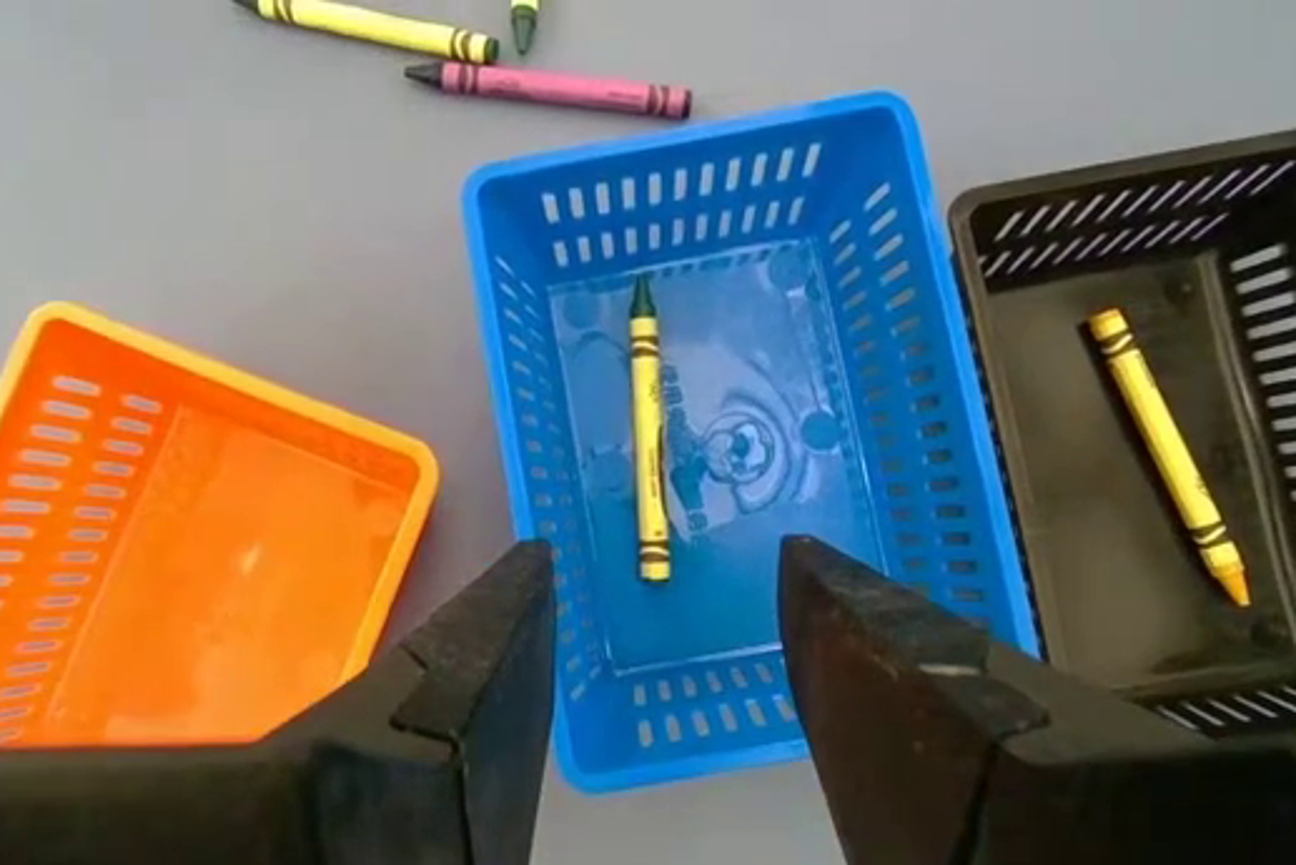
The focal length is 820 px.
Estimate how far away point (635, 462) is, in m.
0.24
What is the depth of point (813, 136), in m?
0.21
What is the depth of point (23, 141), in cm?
27.0
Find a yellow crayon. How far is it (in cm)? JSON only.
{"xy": [1149, 409], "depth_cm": 23.7}
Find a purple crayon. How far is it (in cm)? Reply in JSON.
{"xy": [535, 86], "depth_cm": 25.7}
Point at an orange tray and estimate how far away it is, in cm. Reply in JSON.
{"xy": [151, 587], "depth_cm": 25.3}
